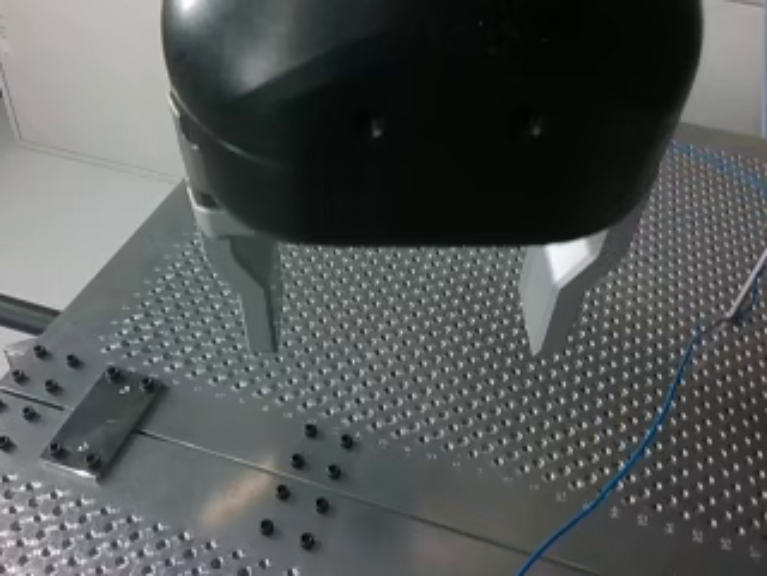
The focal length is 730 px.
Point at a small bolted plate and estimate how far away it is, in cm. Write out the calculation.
Location: (80, 450)
Edge pixels: (67, 471), (134, 375)
Span in pixels = sqrt((134 - 67)^2 + (471 - 375)^2) = 117 px
Physical span ≈ 9.6 cm
Depth = focal length * physical span / span in pixels = 730 * 9.6 / 117 = 59.9 cm
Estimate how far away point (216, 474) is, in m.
0.543
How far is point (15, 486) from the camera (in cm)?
52.5
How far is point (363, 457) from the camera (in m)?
0.562
